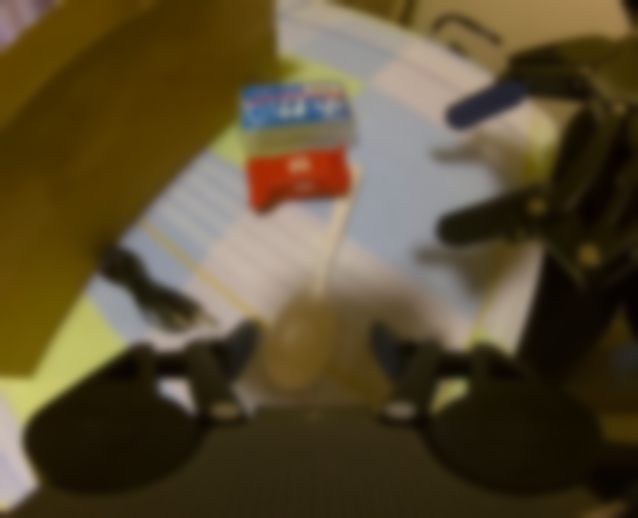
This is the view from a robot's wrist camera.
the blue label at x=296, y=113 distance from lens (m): 0.174
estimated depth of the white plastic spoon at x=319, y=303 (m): 0.166
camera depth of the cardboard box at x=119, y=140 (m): 0.121
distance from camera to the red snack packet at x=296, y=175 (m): 0.171
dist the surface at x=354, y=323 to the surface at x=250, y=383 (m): 0.067
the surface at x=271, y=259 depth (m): 0.174
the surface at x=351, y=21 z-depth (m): 0.272
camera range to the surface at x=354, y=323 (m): 0.166
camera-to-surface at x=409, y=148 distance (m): 0.210
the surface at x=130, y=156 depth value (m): 0.136
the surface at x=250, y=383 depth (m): 0.150
